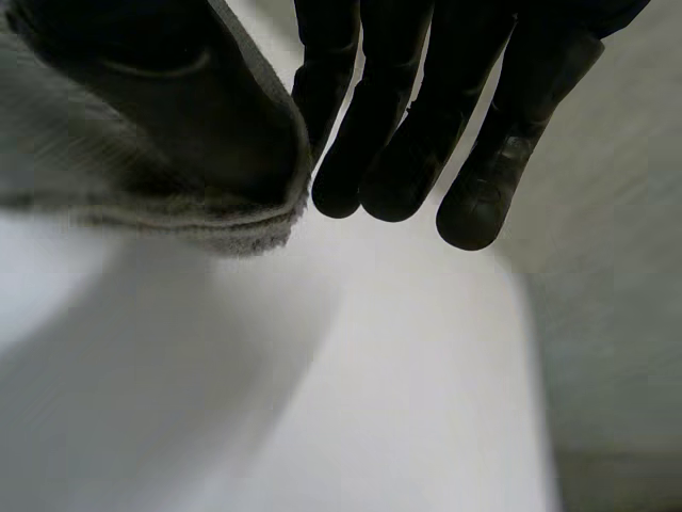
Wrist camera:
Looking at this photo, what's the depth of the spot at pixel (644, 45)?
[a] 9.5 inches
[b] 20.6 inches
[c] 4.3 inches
[b] 20.6 inches

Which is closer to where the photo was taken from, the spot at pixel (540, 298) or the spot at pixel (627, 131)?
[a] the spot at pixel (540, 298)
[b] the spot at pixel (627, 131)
[b] the spot at pixel (627, 131)

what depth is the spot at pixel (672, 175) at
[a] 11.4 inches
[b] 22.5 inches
[b] 22.5 inches

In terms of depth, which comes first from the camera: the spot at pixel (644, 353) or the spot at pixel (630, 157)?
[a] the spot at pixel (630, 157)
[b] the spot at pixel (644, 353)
[a] the spot at pixel (630, 157)

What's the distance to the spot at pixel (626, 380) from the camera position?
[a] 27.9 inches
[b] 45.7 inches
[a] 27.9 inches

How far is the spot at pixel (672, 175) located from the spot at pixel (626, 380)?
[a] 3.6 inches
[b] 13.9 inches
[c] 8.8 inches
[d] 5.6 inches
[b] 13.9 inches

